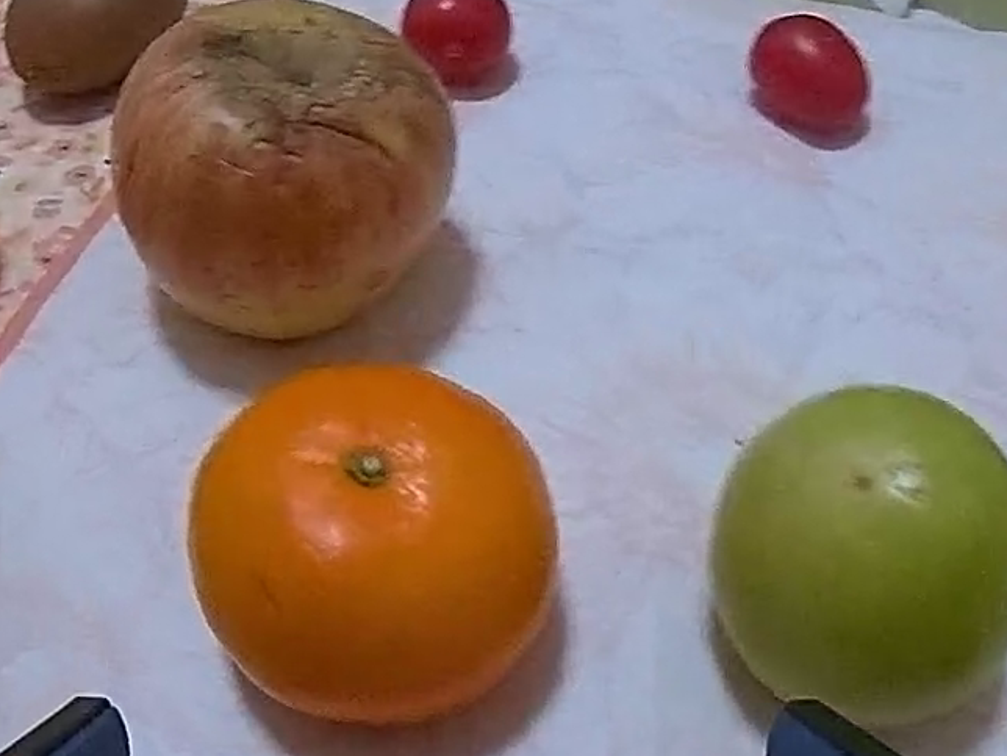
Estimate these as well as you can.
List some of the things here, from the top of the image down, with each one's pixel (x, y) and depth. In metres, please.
1. small red fruit: [807, 75], 0.284 m
2. orange fruit: [371, 545], 0.165 m

